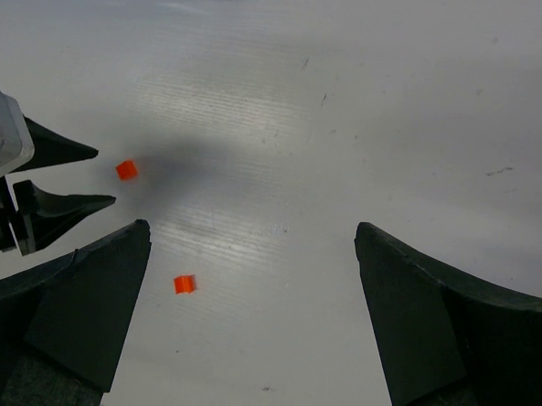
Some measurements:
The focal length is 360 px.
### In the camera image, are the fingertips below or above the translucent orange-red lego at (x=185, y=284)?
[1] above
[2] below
1

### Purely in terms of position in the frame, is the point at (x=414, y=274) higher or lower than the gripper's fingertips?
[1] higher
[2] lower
2

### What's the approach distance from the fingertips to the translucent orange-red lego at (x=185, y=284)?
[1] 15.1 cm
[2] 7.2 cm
2

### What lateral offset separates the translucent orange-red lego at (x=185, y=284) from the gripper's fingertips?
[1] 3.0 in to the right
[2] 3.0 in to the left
2

